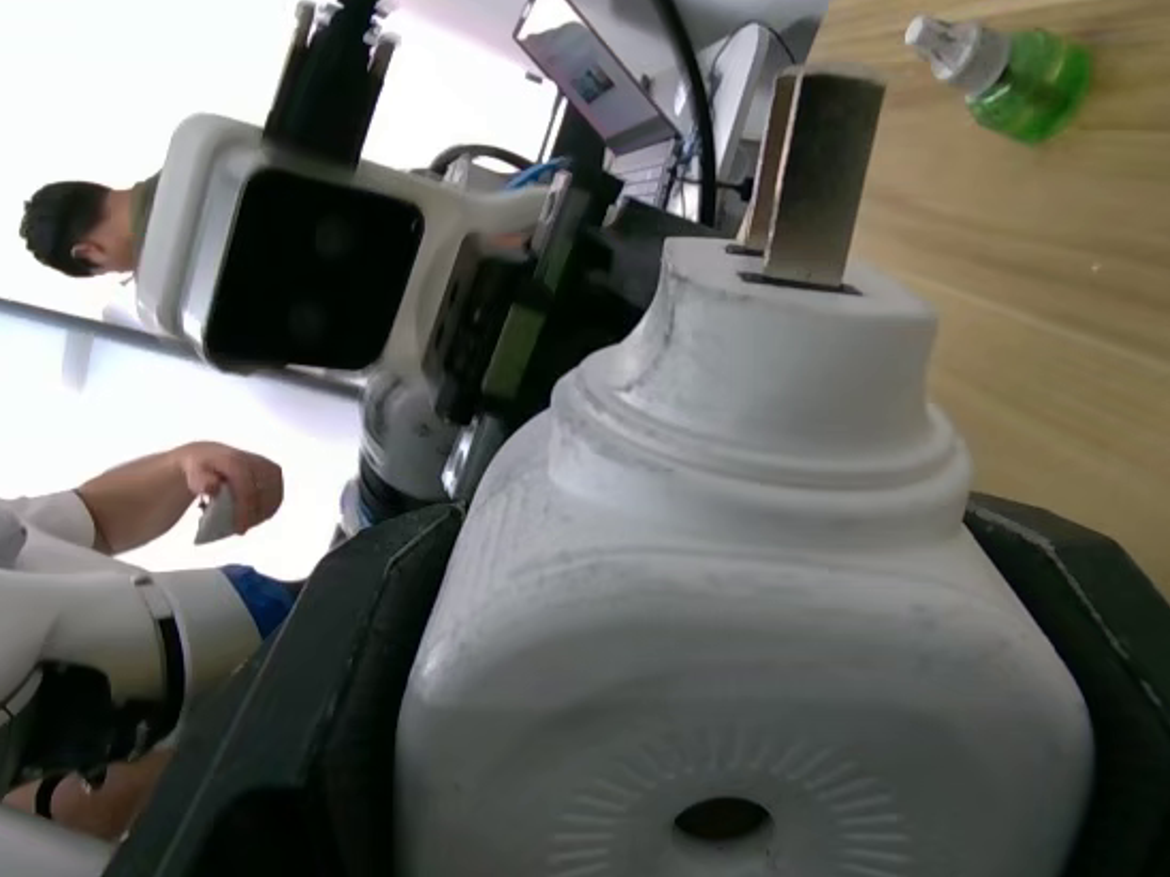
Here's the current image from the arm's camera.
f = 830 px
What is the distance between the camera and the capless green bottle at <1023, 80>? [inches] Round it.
about 14 in
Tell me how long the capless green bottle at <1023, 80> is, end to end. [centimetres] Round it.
about 8 cm
